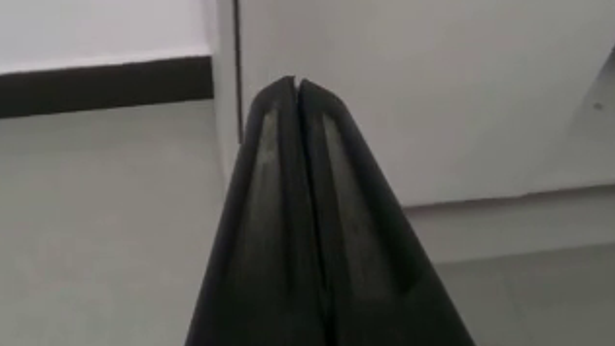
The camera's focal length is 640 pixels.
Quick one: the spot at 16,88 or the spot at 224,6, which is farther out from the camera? Looks like the spot at 16,88.
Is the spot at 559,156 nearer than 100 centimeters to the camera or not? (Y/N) Y.
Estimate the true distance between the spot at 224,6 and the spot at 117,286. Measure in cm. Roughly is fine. 37 centimeters or so.
